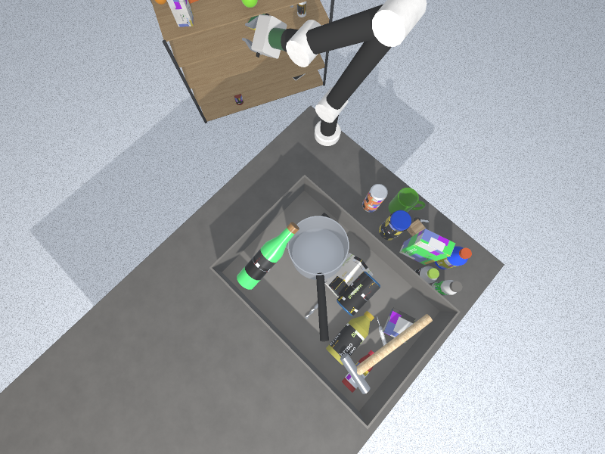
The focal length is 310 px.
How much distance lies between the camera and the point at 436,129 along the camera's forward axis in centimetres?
215.4

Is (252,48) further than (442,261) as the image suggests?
No

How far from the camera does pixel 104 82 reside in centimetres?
223.6

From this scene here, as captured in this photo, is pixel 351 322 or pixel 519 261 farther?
pixel 519 261

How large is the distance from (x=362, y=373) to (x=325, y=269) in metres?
0.30

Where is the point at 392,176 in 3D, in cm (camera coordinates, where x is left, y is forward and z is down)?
(-31.7, 109.5, -17.8)

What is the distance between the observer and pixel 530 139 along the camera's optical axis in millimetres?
2139

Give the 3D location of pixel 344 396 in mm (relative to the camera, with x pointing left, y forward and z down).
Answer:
(-124, 917, 501)

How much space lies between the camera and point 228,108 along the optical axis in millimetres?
2181

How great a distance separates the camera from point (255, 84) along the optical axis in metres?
2.03

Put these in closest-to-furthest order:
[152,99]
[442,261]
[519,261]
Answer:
1. [442,261]
2. [519,261]
3. [152,99]

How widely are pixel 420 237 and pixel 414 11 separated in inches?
20.98

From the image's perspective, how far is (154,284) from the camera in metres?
1.00

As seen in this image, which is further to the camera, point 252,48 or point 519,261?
point 519,261

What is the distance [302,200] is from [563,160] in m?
2.08

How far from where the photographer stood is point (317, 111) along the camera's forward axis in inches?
38.31

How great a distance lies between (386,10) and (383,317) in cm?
79.8

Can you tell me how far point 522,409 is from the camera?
1722 mm

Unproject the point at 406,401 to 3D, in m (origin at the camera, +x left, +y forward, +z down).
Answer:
(-0.581, 1.730, 0.974)

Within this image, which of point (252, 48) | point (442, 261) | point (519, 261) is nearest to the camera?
point (252, 48)

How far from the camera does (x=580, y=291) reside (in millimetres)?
1884

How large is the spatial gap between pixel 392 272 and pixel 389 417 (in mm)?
1157

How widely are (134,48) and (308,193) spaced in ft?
7.08
